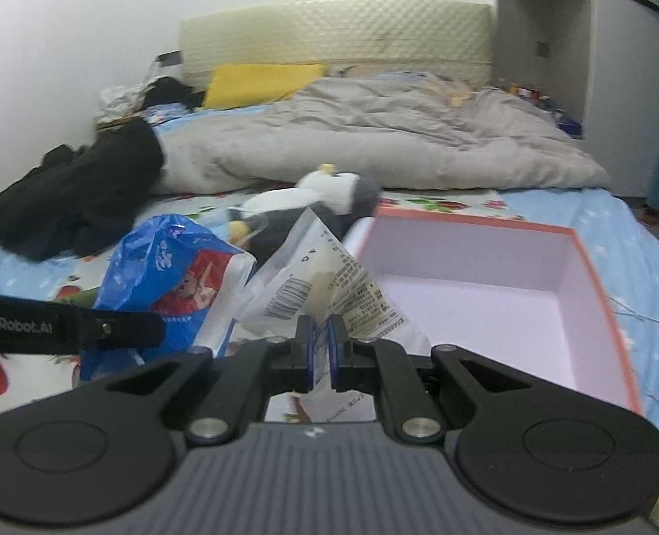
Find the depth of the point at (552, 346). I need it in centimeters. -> Roughly 42.4 centimeters.
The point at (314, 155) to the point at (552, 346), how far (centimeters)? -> Somewhere around 62.6 centimeters.
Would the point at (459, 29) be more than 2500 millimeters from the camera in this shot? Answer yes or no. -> No
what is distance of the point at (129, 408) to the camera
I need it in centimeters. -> The camera is 5.7 centimeters from the point at (129, 408).
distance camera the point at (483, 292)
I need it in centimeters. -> Around 52.8 centimeters.
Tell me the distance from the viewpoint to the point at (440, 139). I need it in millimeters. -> About 912 millimeters.
